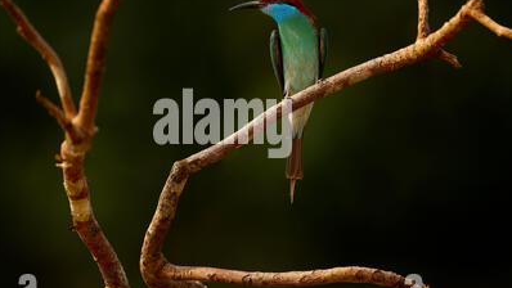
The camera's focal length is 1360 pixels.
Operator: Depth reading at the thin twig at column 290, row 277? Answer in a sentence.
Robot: Seen from the camera, the thin twig at column 290, row 277 lies at a depth of 1.16 m.
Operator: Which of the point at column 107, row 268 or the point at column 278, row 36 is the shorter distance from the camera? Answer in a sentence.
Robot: From the camera's viewpoint, the closer of the point at column 107, row 268 and the point at column 278, row 36 is the point at column 107, row 268.
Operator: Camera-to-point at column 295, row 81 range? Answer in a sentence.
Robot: The point at column 295, row 81 has a depth from the camera of 1.64 m.
